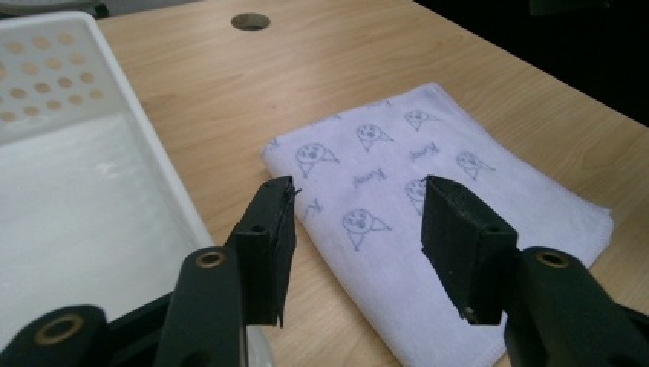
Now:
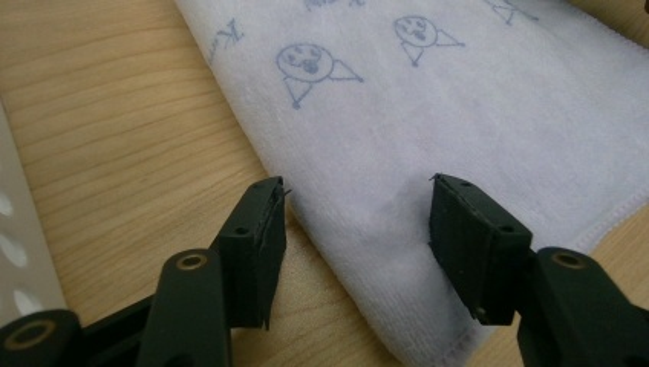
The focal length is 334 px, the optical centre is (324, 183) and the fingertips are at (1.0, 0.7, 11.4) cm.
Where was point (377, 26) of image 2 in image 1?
[395, 192]
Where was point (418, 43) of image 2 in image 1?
[421, 199]
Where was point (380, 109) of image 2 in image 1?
[402, 245]
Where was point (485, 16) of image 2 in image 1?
[460, 175]
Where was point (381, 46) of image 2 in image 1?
[399, 205]
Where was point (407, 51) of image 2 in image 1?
[415, 205]
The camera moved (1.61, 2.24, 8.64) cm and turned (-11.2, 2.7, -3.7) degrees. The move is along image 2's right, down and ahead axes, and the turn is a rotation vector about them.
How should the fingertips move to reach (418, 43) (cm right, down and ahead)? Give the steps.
Same point in image 1: (421, 199)
Lens distortion: small
Without the rotation = (421, 199) rotated by (11.2, -2.7, 3.7) degrees = (406, 139)
Shift in y = 139 - 43 = 96 px
Pixels from centre = 139 - 183 = -44 px
Depth = (focal length × move down - pixels from centre × move ahead) / shift = (334 × 2.24 - (-44) × 8.64) / 96 = (748.16 - (-380.16)) / 96 = 1128.32 / 96 = 11.8 cm
Right of the camera = (x - centre x) × depth / focal length = (418 - 324) × 11.8 / 334 = 3.3 cm
Down from the camera = (y - centre y) × depth / focal length = (43 - 183) × 11.8 / 334 = -4.9 cm
From the fingertips = (right, down, depth) - fingertips = (3.3, -4.9, 11.8) - (1.0, 0.7, 11.4) = (2.3, -5.6, 0.4) cm
Between the fingers? no
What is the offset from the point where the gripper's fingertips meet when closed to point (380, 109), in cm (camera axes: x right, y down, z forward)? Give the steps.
Same point in image 1: (402, 245)
Lens distortion: small
Without the rotation = (402, 245) rotated by (11.2, -2.7, 3.7) degrees = (382, 183)
Shift in y = 183 - 109 = 74 px
Pixels from centre = 183 - 183 = 0 px
Depth = (focal length × move down - pixels from centre × move ahead) / shift = (334 × 2.24 - 0 × 8.64) / 74 = (748.16 - 0) / 74 = 748.16 / 74 = 10.1 cm
Right of the camera = (x - centre x) × depth / focal length = (380 - 324) × 10.1 / 334 = 1.7 cm
Down from the camera = (y - centre y) × depth / focal length = (109 - 183) × 10.1 / 334 = -2.2 cm
From the fingertips = (right, down, depth) - fingertips = (1.7, -2.2, 10.1) - (1.0, 0.7, 11.4) = (0.7, -2.9, -1.3) cm
Between the fingers? no
